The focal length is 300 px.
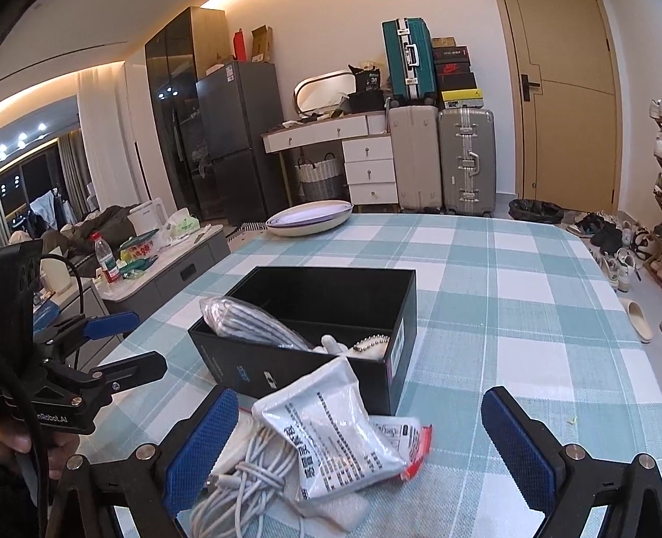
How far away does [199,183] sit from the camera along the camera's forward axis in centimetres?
270.0

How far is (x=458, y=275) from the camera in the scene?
37.5cm

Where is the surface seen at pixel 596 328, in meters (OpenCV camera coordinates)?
(0.294, 0.055, 0.227)

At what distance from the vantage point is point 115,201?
9.316ft

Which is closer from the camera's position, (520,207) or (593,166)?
(520,207)

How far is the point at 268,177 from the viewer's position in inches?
91.67

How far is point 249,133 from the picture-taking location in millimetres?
2113

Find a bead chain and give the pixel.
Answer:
[366,347]

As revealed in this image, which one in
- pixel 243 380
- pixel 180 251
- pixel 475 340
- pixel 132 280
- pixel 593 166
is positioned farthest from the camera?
pixel 593 166

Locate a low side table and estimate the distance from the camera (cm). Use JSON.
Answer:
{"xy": [163, 267], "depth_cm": 95.4}

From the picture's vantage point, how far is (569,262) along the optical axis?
35.3 cm

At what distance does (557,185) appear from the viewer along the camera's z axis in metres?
1.730

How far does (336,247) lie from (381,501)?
0.427 m

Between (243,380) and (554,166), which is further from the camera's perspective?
(554,166)

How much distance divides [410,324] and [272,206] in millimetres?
2324

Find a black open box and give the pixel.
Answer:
(404, 330)

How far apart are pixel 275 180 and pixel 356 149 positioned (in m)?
0.795

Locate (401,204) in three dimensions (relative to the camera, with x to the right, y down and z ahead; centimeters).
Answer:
(47.1, -44.8, 194.3)

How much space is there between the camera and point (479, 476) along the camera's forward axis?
0.142 meters

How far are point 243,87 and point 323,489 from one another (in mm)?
2515

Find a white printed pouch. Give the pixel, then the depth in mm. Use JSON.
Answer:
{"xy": [327, 431], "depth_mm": 152}

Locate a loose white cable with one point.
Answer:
[245,494]
